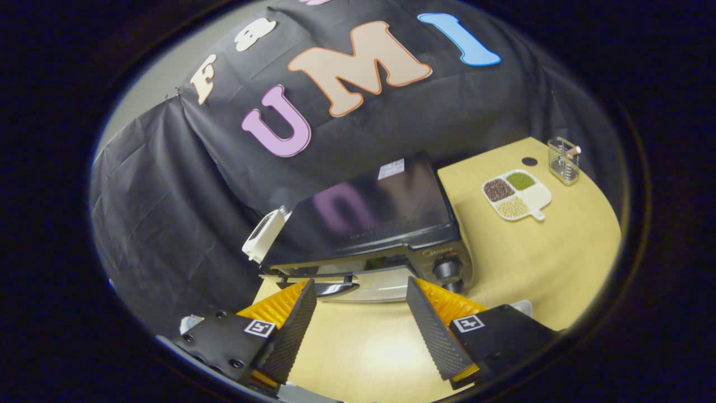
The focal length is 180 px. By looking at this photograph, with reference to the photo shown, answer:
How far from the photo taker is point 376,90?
444 millimetres

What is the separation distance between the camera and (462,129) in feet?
1.578

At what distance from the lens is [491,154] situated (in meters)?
0.479

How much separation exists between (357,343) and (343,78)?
0.783 m

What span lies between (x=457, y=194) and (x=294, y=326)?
48.3 centimetres

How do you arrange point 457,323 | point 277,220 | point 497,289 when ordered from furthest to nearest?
1. point 277,220
2. point 497,289
3. point 457,323

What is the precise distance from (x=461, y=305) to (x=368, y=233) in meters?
0.145

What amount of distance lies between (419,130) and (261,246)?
2.209ft

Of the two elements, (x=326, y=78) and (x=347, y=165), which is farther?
(x=347, y=165)

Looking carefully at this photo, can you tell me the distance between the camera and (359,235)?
218 mm

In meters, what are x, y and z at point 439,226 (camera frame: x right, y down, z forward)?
(0.075, 0.020, 0.166)

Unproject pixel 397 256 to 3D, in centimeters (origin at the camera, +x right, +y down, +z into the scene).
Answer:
(3.9, 6.1, 19.5)

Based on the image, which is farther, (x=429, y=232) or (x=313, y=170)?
(x=313, y=170)

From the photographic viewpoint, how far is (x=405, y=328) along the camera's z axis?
10.22 inches

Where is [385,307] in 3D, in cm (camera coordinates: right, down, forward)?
(4.6, 22.5, 31.7)

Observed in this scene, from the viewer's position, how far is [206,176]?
66.7 cm

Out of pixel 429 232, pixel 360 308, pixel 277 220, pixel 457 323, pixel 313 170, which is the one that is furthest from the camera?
pixel 313 170

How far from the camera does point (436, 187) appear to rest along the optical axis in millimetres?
215

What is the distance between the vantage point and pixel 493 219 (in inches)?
12.73

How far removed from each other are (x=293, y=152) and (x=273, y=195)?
29.7 centimetres

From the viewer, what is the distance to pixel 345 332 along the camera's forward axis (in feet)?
1.013

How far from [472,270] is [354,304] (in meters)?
0.277

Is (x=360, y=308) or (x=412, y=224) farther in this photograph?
(x=360, y=308)
